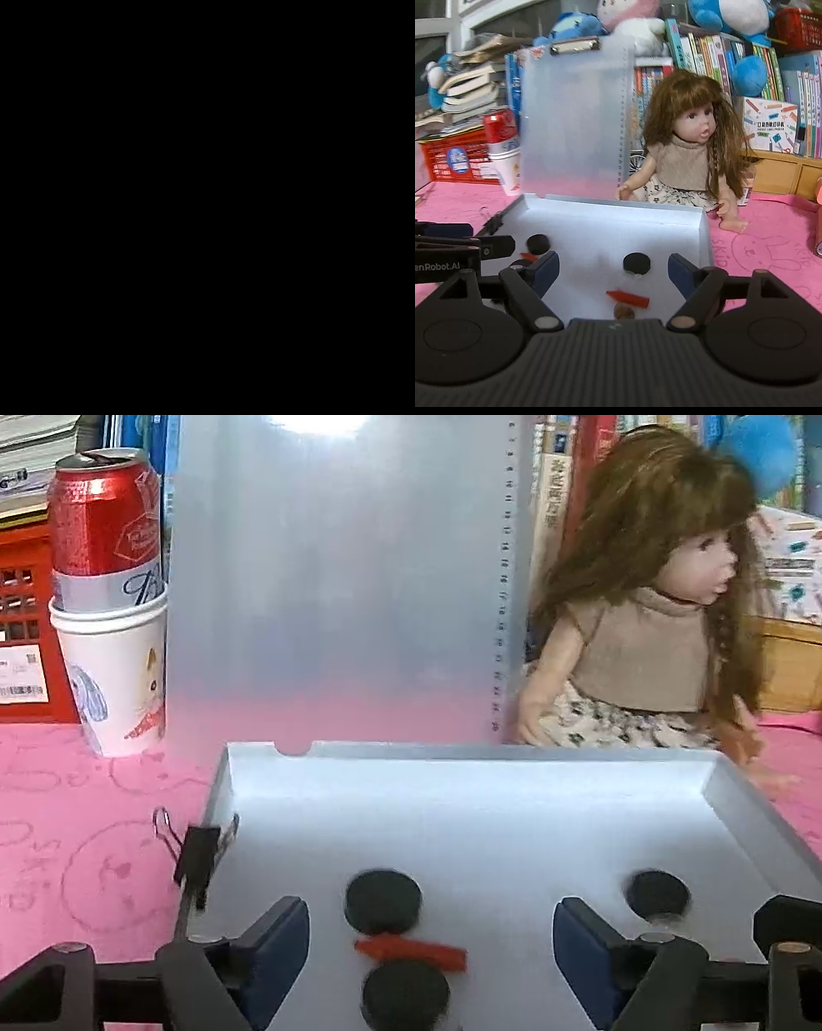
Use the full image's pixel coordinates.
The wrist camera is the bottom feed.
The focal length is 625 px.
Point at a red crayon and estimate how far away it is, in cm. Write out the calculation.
Location: (409, 951)
Endpoints: (355, 942), (466, 960)
Size in pixels = sqrt((466 - 355)^2 + (960 - 942)^2) = 112 px
Real size: about 4.5 cm
Distance from the camera = focal length * real size / size in pixels = 625 * 4.5 / 112 = 25.1 cm
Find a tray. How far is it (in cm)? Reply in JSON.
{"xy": [756, 807], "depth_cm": 33.0}
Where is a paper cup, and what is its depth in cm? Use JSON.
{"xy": [118, 684], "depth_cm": 33.0}
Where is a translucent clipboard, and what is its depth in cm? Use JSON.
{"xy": [347, 509], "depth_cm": 35.3}
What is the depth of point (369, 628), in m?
0.37
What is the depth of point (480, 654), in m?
0.38
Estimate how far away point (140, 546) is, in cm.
29.9
